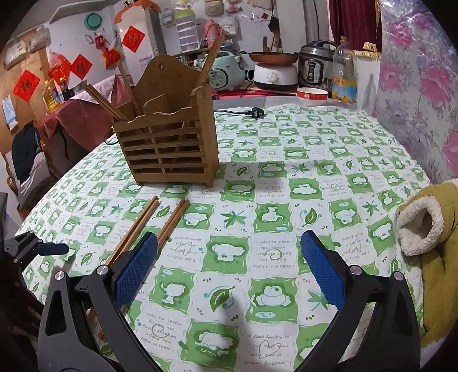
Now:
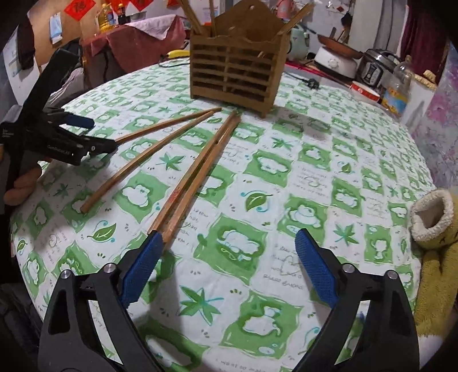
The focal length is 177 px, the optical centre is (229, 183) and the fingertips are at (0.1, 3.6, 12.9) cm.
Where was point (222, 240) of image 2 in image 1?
[199, 342]
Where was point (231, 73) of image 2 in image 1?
[163, 153]
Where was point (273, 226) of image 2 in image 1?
[242, 319]
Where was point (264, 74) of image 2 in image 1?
[194, 145]
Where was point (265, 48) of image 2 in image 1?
[185, 117]
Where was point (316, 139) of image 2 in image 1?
[270, 193]
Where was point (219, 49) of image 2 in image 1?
[143, 131]
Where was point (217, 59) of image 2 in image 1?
[145, 142]
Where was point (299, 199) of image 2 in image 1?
[263, 281]
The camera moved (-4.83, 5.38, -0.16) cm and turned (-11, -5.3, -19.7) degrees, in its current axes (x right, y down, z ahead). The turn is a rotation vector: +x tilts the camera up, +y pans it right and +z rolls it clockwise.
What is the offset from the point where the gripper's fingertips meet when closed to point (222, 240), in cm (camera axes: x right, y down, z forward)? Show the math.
In image 1: (199, 342)
Lens distortion: too large to triangulate
Depth ≈ 12.6 cm
Right of the camera = (x - centre x) * depth / focal length = (222 - 229) * 12.6 / 177 = -0.5 cm
Down from the camera = (y - centre y) * depth / focal length = (240 - 183) * 12.6 / 177 = 4.1 cm
From the fingertips = (right, down, depth) - fingertips = (-0.5, 4.1, 12.6) - (0.1, 3.6, 12.9) = (-0.6, 0.5, -0.3) cm
Between the fingers? yes
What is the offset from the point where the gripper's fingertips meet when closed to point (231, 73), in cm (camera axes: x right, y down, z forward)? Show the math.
In image 1: (163, 153)
Lens distortion: too large to triangulate
Depth ≈ 22.7 cm
Right of the camera ≈ 0.2 cm
Down from the camera ≈ -16.4 cm
From the fingertips = (right, down, depth) - fingertips = (0.2, -16.4, 22.7) - (0.1, 3.6, 12.9) = (0.1, -20.0, 9.8) cm
Between the fingers? no
